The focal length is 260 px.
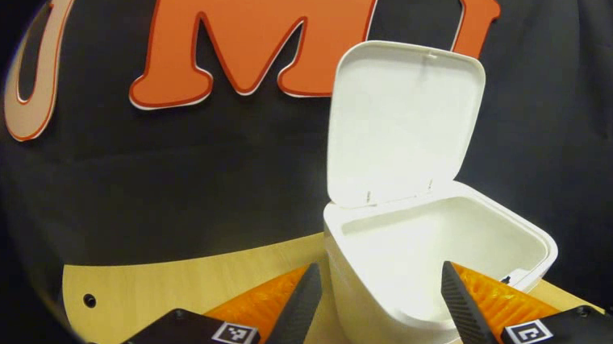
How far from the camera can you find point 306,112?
399mm

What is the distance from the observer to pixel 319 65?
1.170 feet

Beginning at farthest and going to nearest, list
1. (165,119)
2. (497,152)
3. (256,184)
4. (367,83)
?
(497,152) > (256,184) > (165,119) > (367,83)

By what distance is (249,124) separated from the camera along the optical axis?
379 millimetres

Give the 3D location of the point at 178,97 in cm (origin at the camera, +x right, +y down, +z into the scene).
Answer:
(-18.2, -10.6, 30.6)

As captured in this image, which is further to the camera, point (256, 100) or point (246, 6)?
point (256, 100)

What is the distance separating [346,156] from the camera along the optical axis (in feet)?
0.866

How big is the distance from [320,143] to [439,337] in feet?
1.210

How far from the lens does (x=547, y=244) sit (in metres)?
0.172

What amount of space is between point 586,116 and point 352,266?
2.518 feet

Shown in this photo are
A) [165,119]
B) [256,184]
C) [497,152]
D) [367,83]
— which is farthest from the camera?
[497,152]

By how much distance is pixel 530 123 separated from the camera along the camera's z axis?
1.720 feet

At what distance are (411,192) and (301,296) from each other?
247 millimetres

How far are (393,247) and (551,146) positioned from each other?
61.9 cm

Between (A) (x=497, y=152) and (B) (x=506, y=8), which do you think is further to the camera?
(A) (x=497, y=152)

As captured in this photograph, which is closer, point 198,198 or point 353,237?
point 353,237

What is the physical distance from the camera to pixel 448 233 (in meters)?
0.335

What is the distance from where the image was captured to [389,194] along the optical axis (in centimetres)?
30.4

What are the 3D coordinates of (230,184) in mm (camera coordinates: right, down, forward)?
(-133, 26, 429)

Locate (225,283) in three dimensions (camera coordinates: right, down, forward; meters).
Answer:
(-0.188, 0.263, 0.479)

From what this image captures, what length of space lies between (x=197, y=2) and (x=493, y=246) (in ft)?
1.730

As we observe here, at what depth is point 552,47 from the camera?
0.395m

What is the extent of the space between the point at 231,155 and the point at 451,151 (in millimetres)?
325
